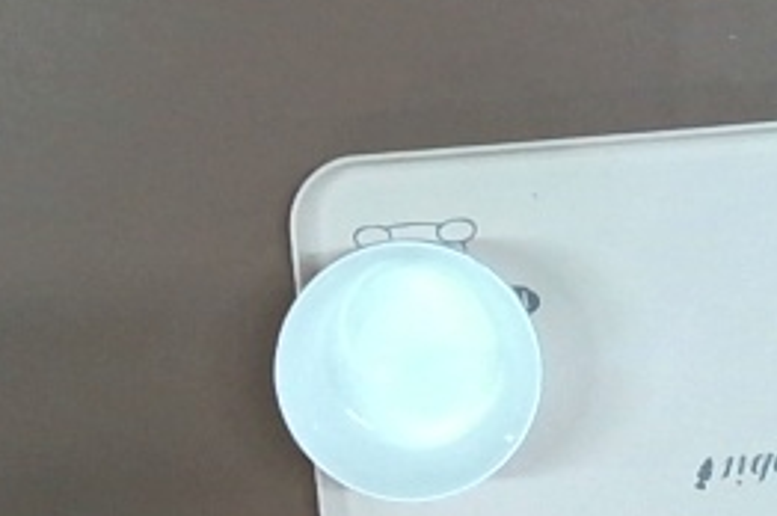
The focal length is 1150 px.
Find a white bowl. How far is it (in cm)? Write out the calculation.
Position in the image: (407, 378)
Opposite edges: (274, 370), (541, 370)
Span in the image = 541 - 274 = 267 px
True span ~ 12.0 cm
Distance = focal length * true span / span in the image = 1150 * 12.0 / 267 = 51.7 cm
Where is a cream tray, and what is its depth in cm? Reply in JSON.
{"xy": [757, 271], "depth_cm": 56.1}
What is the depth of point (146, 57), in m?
0.551
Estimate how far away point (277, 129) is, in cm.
55.5
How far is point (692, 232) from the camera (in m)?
0.559
